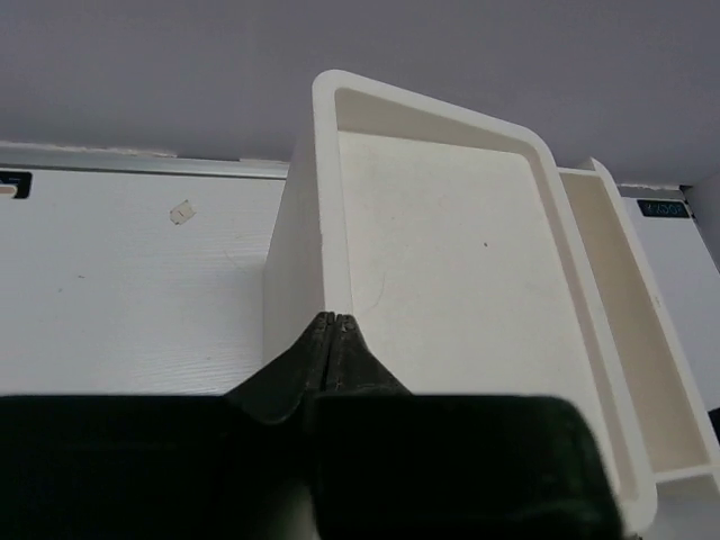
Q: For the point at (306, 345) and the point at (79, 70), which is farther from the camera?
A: The point at (79, 70), I'd say.
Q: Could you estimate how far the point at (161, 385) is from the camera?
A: I'd estimate 42.5 cm.
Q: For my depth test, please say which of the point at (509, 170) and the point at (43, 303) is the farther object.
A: The point at (43, 303) is farther.
